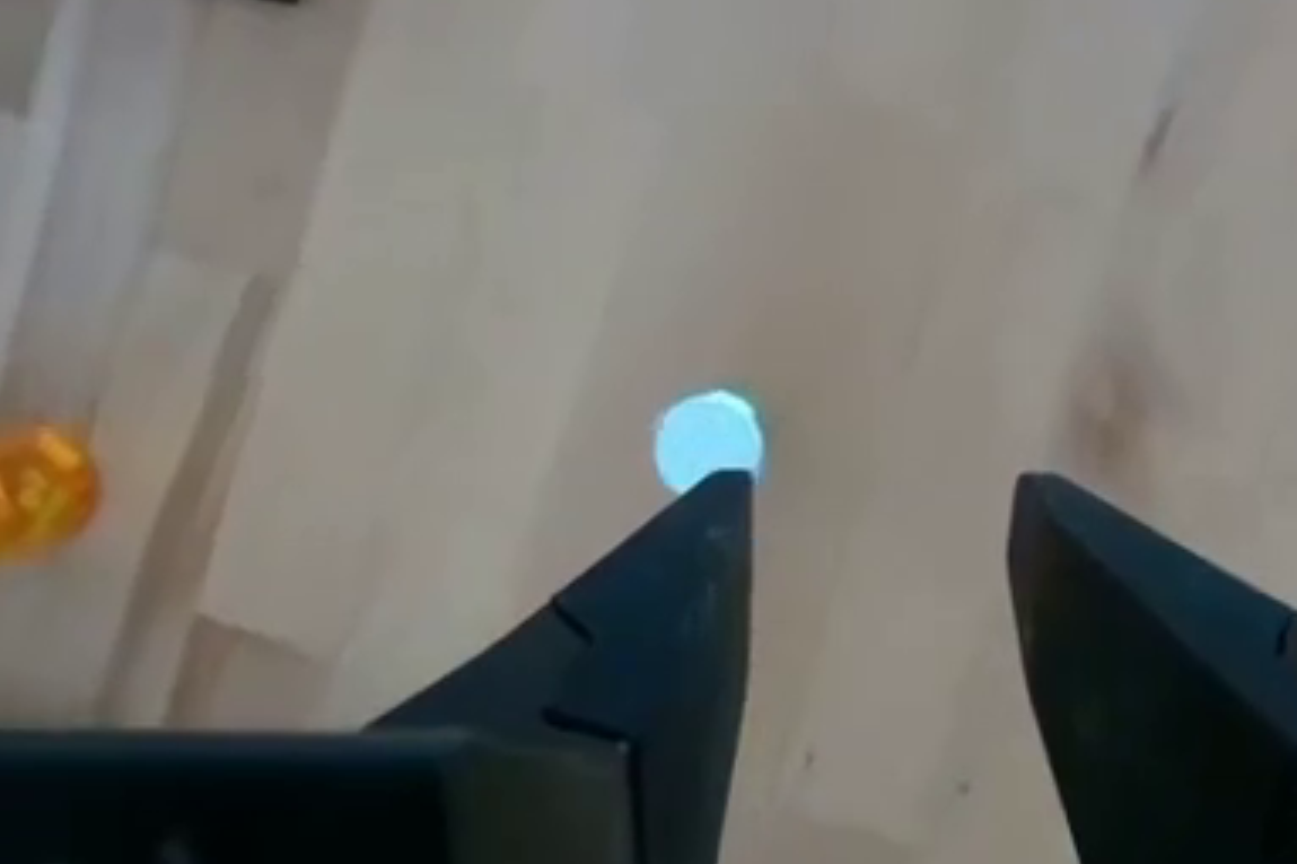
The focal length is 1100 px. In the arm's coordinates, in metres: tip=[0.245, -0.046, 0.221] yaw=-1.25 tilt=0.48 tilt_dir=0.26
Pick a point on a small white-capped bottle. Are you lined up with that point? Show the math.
Small white-capped bottle: pixel (709, 442)
Going straight down, the gripper lands at: (794, 505)
Offset right in the image ≈ -0.024 m
Offset up in the image ≈ 0.016 m
Image right, in the arm's axes = (cos(yaw), sin(yaw)) = (cos(-1.25), sin(-1.25)) = (0.315, -0.949)
Image up, in the arm's axes = (-sin(yaw), cos(yaw)) = (0.949, 0.315)
Move = offset right × image right + offset up × image up = -0.024 × (0.315, -0.949) + 0.016 × (0.949, 0.315) = (0.008, 0.028) m
Goal = tip + move = (0.245, -0.046) + (0.008, 0.028) = (0.253, -0.018) m
Length of the move = √(0.008² + 0.028²) = 0.029 m
Lined up (within 0.02 m)? 0.029 ≥ 0.02, so no
